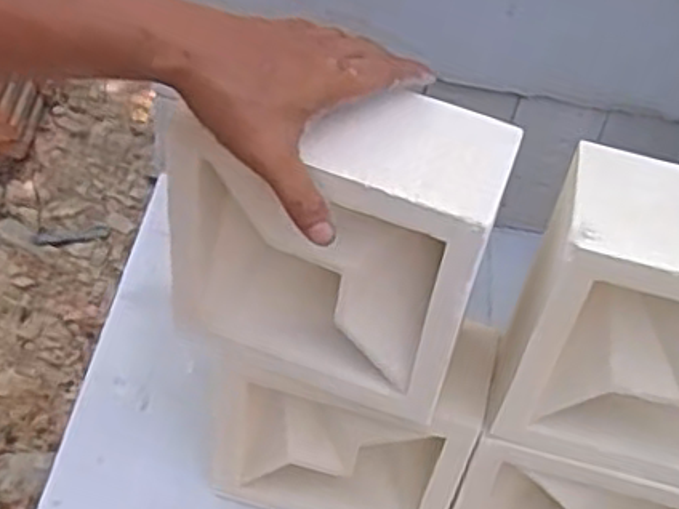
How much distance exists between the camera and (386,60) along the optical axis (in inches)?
21.04

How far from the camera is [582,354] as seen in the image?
55.5 centimetres

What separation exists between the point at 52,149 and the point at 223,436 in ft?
3.890

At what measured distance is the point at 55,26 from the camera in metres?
0.430

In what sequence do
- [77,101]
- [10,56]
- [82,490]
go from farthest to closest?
1. [77,101]
2. [82,490]
3. [10,56]

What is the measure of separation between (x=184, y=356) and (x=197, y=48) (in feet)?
1.525

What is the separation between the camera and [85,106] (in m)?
1.910

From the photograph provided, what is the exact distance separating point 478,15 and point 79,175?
1.147 metres

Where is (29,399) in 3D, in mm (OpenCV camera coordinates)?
(-482, 226, 1443)

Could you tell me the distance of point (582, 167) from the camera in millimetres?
542

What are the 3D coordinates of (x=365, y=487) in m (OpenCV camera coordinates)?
(0.022, 0.194, 0.749)

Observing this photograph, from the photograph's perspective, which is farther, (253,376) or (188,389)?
(188,389)

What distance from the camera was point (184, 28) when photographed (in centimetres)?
45.7

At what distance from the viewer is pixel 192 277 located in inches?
24.07

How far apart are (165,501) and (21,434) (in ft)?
2.347

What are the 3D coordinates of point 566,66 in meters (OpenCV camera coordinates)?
(0.228, -0.190, 0.890)

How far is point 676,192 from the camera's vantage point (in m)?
0.529

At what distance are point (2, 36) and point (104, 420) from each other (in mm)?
472

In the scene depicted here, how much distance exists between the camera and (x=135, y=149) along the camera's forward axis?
1.881 meters

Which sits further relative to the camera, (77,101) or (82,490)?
(77,101)

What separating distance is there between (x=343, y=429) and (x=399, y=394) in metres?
0.083

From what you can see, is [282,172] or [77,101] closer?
[282,172]

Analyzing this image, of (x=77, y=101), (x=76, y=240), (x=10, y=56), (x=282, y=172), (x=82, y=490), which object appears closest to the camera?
(x=10, y=56)
